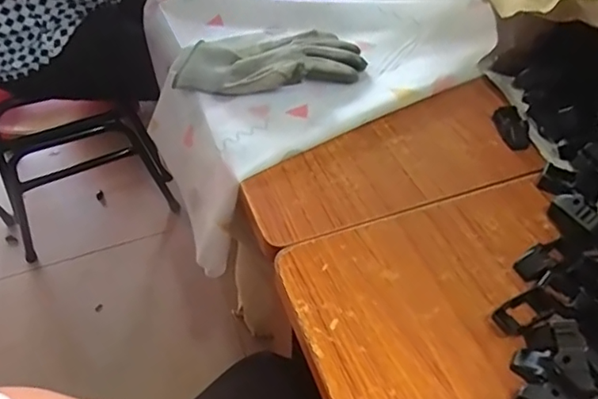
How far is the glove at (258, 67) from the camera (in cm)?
64.7
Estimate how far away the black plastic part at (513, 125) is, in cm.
55.9
